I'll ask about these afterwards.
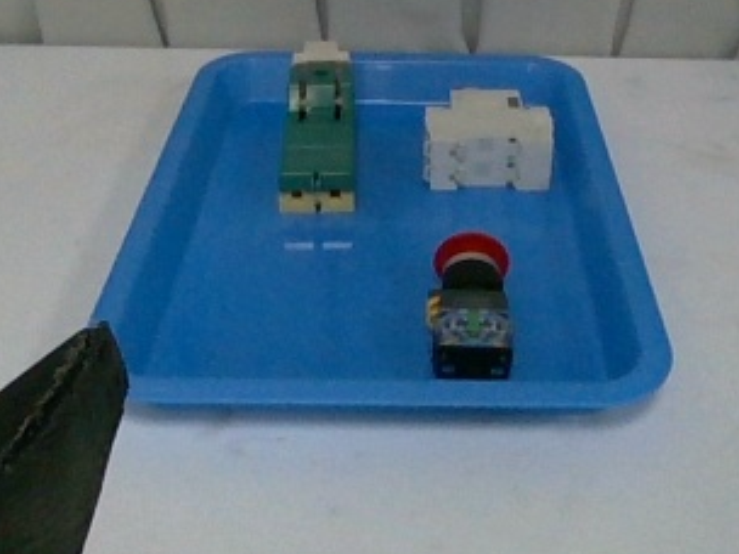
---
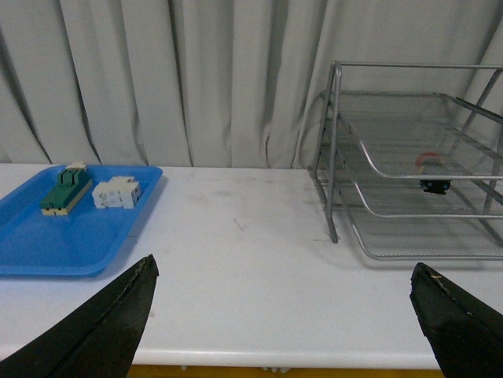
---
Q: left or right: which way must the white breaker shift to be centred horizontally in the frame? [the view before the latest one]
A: left
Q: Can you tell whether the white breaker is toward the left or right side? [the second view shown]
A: left
